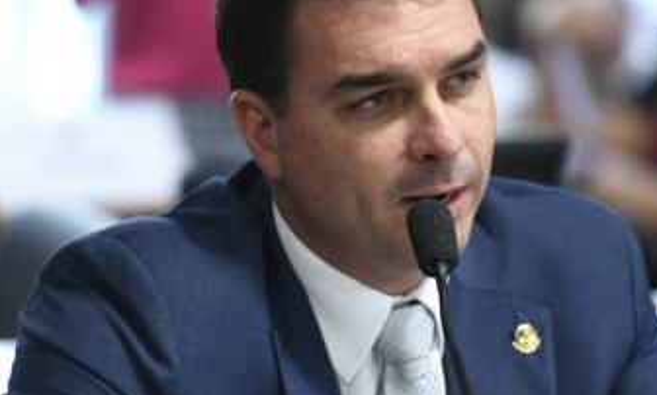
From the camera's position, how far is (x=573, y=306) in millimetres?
4571

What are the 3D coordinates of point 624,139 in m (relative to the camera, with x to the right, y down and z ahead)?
(0.71, -0.14, 11.75)

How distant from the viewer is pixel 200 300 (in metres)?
4.29

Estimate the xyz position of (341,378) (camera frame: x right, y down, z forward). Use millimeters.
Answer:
(11, 160, 4362)

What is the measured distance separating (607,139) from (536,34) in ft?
2.53

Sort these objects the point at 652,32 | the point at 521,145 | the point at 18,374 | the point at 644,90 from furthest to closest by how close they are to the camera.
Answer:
the point at 652,32 > the point at 644,90 > the point at 521,145 > the point at 18,374

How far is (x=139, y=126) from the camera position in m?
9.75

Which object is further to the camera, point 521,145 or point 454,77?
point 521,145

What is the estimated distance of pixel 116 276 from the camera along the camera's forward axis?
4253 millimetres

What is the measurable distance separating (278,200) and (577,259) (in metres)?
0.33

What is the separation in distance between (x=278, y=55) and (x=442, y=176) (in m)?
0.24

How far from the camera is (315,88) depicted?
4.29 m

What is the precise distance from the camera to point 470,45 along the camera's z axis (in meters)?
4.25

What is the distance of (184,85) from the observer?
1031cm

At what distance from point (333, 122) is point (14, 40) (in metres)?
10.4

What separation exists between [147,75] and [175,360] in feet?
20.2

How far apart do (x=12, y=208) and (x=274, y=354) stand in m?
5.01

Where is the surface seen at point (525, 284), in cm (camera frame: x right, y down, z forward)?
(18, 8, 457)

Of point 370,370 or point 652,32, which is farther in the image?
point 652,32

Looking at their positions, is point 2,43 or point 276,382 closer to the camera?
point 276,382

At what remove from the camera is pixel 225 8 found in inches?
175

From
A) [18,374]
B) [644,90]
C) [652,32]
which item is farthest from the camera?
[652,32]

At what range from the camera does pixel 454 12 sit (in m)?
4.24
